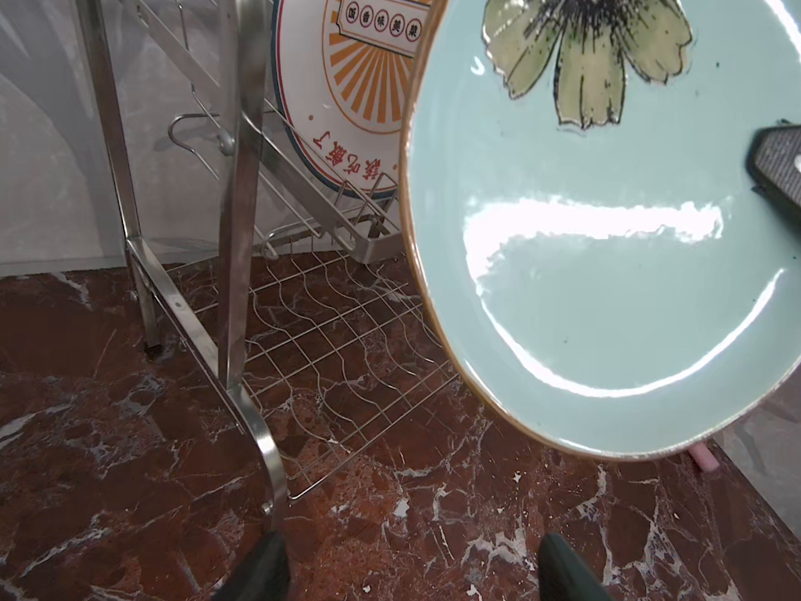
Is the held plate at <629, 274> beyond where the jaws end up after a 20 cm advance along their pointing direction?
No
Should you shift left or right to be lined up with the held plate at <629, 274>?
Right
